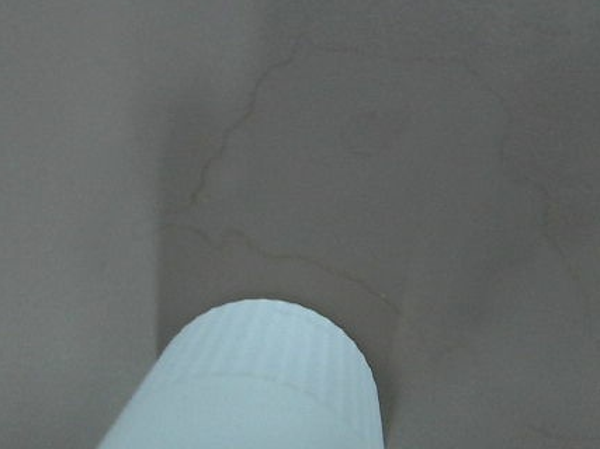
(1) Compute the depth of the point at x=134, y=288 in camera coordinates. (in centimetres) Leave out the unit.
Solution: 22
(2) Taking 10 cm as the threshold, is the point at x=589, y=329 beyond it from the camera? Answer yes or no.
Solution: yes
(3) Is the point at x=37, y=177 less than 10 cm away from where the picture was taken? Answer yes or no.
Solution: no
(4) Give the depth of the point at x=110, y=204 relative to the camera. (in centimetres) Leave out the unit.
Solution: 21
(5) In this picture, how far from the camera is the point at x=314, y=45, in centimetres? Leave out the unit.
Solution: 19
